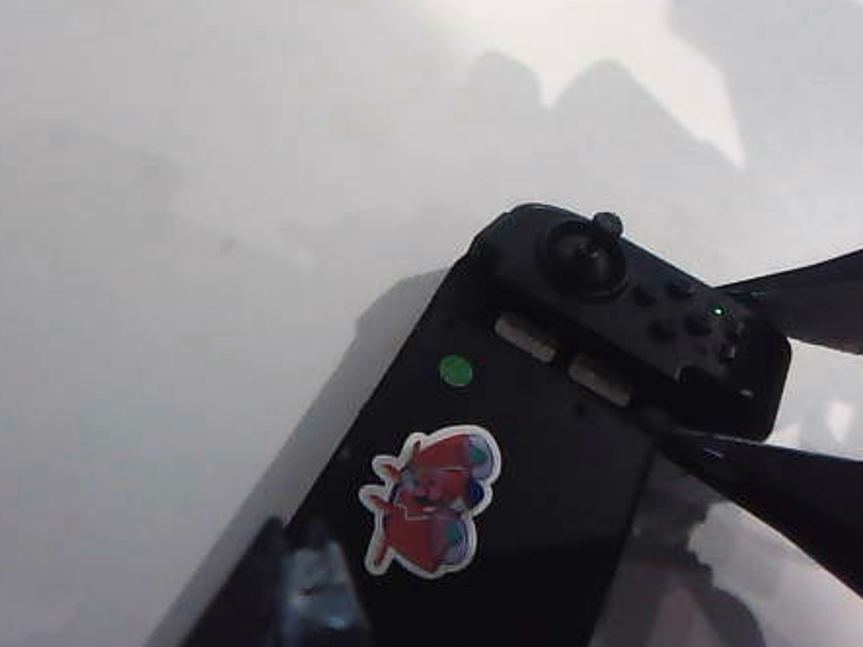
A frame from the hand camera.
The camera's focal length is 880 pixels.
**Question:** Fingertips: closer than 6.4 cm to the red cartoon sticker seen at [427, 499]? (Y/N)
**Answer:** N

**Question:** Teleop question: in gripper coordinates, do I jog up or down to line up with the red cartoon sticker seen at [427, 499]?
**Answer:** down

